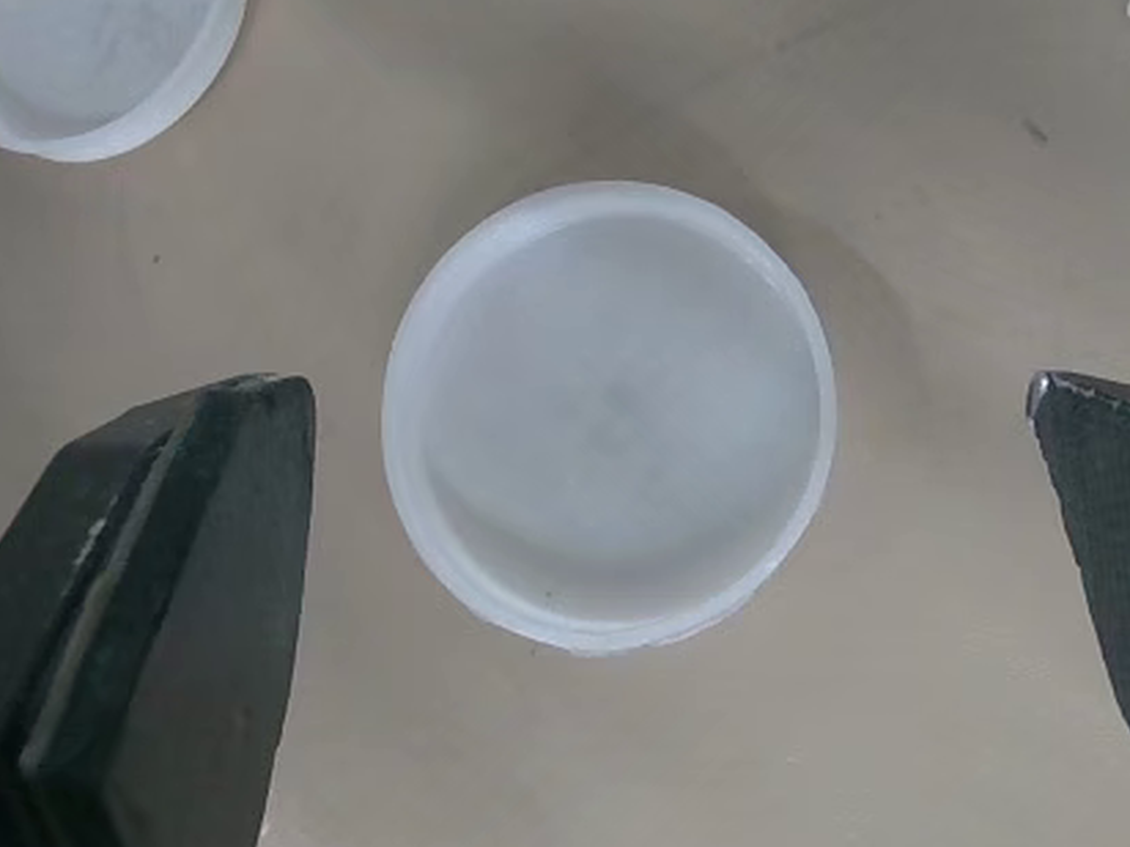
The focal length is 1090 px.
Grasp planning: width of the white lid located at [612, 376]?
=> 61 mm
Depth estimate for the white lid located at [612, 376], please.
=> 146 mm
